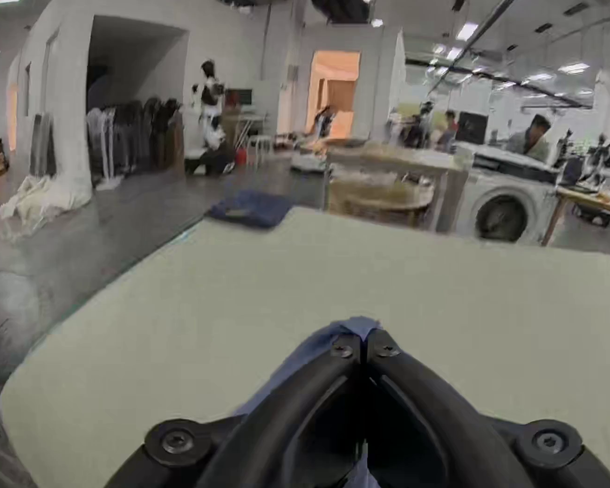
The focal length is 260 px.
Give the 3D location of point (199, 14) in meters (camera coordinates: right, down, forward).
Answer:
(-2.158, -3.902, 3.344)

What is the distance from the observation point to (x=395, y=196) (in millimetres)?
1688

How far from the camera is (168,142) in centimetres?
396.7

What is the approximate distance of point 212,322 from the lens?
1.664 feet

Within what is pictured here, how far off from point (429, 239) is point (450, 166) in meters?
0.679

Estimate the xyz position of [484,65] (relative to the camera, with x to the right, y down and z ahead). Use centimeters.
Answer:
(531.5, -550.2, 556.5)

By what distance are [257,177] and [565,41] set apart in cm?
884.7

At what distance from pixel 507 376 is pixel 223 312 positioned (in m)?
0.574

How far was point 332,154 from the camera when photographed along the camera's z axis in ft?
4.797

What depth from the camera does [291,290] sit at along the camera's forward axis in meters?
0.608

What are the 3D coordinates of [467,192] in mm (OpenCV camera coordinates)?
(879, -272, 1242)

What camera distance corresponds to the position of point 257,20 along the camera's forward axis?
4569 mm

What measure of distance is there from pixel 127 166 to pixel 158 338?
4.392 meters

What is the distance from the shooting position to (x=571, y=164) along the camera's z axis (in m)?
1.273

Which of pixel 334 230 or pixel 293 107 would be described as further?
pixel 293 107

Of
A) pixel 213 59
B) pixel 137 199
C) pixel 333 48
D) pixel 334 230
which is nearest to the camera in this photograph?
pixel 334 230

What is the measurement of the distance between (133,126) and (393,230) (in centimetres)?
461.9

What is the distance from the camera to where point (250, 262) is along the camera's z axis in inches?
27.49

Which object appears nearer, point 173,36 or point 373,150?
point 373,150

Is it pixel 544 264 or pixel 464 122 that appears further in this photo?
pixel 464 122

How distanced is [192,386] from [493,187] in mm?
1529

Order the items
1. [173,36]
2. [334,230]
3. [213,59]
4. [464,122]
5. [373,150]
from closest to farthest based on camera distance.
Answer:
[334,230]
[373,150]
[173,36]
[213,59]
[464,122]

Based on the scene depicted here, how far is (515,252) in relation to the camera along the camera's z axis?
2.490 ft
